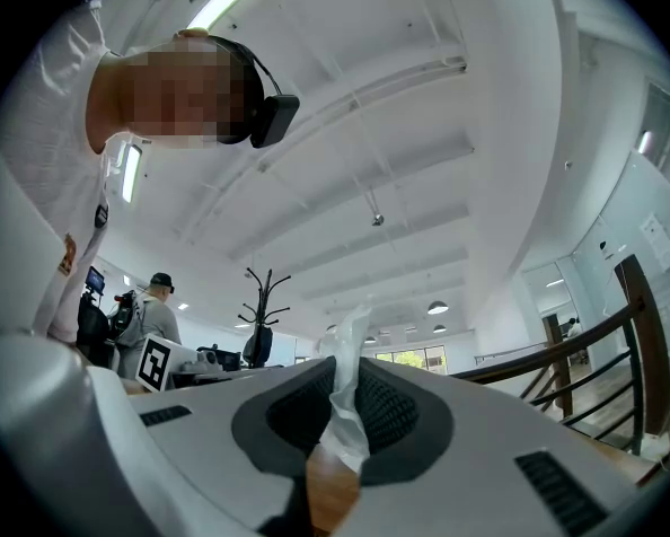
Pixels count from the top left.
Q1. The surface at 354,263 or the coat stand near 261,310: which one is farther away from the camera?
A1. surface at 354,263

Q2. Tell me how far it is between the surface at 308,270 and the coat stand near 261,310. [m] Number only.
A2. 4.23

Q3. How far does the surface at 437,306 lie from the point of view of this shot (m)? Number only.
A3. 4.08

Q4. Could you estimate how far the surface at 326,223 is from the camera (m)? Number only.
A4. 3.93

Q5. Is the distance from the camera to the surface at 494,306 greater than the distance to the surface at 308,270?
A5. no

Q6. Does the surface at 386,290 appear deeper in the image than the surface at 453,191?
A6. yes

